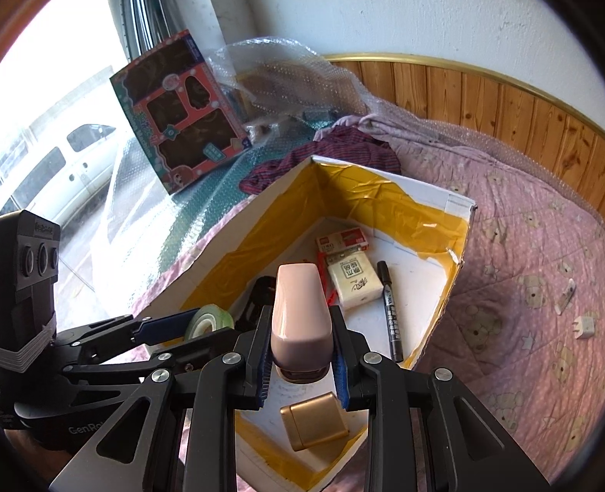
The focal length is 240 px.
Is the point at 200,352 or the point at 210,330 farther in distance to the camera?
the point at 210,330

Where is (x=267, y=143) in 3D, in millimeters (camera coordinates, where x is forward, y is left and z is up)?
(608, 97, 282)

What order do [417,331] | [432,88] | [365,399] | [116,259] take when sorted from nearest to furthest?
1. [365,399]
2. [417,331]
3. [432,88]
4. [116,259]

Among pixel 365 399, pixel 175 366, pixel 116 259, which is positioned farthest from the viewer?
pixel 116 259

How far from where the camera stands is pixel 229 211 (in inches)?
18.67

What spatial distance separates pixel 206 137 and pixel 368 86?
480 mm

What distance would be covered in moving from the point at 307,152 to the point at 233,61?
1.600ft

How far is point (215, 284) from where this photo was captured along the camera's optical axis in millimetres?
270

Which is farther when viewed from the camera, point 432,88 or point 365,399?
point 432,88

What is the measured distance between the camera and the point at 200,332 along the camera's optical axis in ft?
0.496

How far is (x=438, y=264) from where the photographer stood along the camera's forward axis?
11.46 inches

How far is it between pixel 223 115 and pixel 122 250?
475mm

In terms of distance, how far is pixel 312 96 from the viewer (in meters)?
0.618

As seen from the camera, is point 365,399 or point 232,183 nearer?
point 365,399

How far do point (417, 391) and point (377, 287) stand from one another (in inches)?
8.40

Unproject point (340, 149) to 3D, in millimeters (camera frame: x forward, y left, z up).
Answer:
(424, -73, 185)

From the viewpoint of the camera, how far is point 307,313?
0.090 meters

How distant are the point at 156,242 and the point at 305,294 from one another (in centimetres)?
51.2

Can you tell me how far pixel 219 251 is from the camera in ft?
0.843

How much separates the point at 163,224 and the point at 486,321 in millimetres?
675

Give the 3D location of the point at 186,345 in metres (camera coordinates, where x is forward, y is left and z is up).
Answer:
(0.106, 0.060, -0.052)

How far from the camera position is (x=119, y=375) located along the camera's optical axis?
7.2 centimetres

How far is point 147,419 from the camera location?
0.042 m
